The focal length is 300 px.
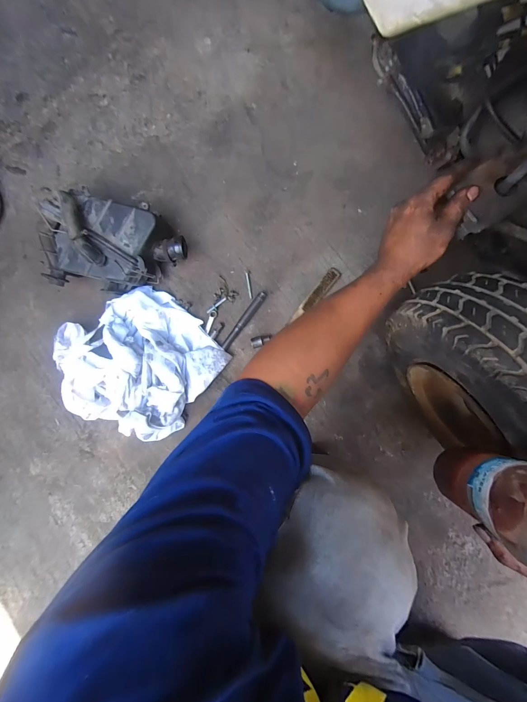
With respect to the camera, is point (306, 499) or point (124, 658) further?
point (306, 499)

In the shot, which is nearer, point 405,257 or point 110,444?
point 405,257

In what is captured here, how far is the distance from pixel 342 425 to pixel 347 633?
42.1cm

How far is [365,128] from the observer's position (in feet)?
2.04

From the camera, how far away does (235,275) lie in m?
0.64

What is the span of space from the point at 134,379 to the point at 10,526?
0.45m

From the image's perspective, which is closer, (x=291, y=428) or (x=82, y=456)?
(x=291, y=428)

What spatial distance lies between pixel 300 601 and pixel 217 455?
0.11 meters

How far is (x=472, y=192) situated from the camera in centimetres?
34.0

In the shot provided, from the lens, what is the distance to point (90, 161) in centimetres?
66.4

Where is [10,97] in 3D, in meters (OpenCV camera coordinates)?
(-0.558, -0.558, 0.667)

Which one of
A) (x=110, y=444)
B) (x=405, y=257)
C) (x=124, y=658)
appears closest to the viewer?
(x=124, y=658)

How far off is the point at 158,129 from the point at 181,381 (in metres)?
0.56

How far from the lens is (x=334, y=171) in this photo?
632mm

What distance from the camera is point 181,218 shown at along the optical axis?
662 mm

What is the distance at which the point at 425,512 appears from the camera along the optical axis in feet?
1.92

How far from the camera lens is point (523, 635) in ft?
1.82

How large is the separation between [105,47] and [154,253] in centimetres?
48.8

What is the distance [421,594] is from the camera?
57.8 centimetres

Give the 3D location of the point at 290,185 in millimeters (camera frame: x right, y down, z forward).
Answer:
(58, -348, 639)

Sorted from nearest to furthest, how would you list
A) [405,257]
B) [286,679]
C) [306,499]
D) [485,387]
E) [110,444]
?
[286,679] < [306,499] < [485,387] < [405,257] < [110,444]

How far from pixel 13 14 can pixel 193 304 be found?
74.7cm

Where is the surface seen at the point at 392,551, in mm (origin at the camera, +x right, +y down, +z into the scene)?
(90, 140, 211)
